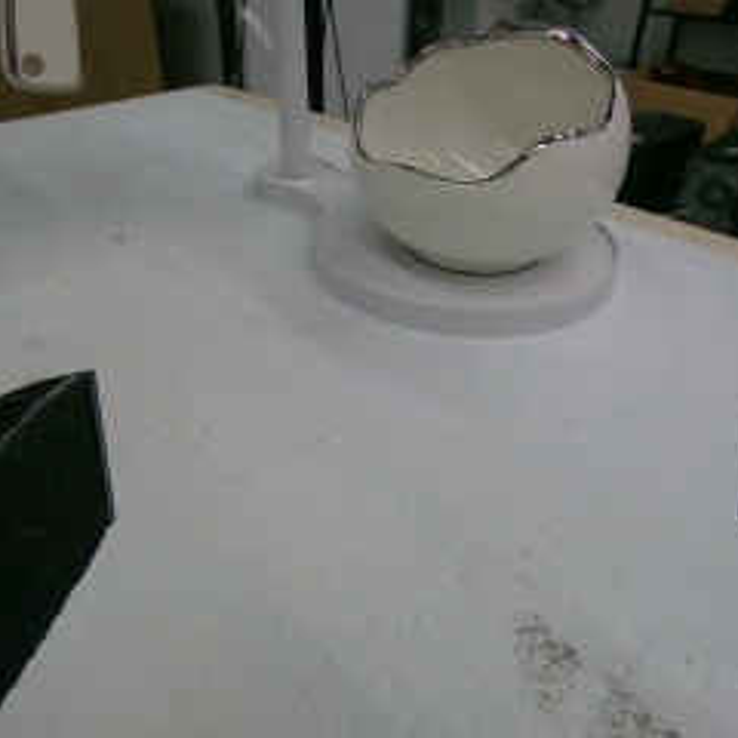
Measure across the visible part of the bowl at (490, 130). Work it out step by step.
True span ≈ 12.5 cm
Opposite edges: (352, 150), (628, 150)
Span in pixels = 628 − 352 = 276 px
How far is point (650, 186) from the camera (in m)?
1.631
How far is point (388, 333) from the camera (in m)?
0.315
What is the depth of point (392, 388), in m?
0.279
